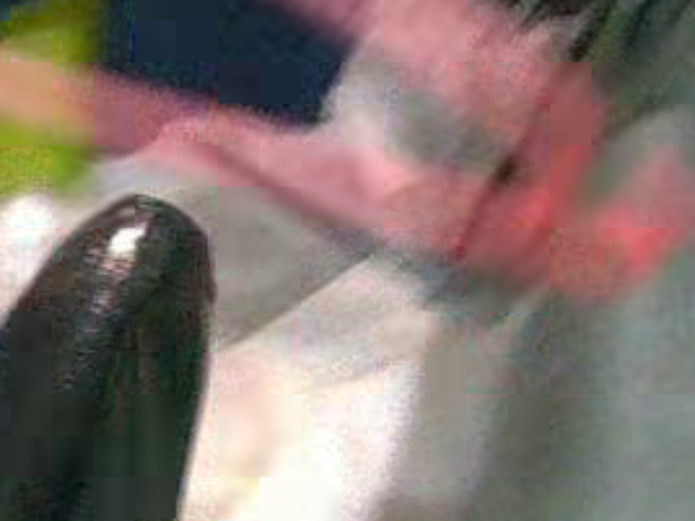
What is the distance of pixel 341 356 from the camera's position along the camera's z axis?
1180mm

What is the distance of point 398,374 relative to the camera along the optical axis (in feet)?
3.918

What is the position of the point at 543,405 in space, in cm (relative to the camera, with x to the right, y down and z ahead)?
(15.3, 11.2, 82.0)

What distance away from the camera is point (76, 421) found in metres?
0.067

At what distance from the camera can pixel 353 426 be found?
112.8 cm

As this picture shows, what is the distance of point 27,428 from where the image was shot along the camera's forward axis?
0.066 metres

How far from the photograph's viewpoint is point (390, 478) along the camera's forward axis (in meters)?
1.106

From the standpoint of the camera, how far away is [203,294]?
96 millimetres

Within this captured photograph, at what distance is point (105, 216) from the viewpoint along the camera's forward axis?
0.094m

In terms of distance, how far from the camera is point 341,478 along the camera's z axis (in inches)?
42.71
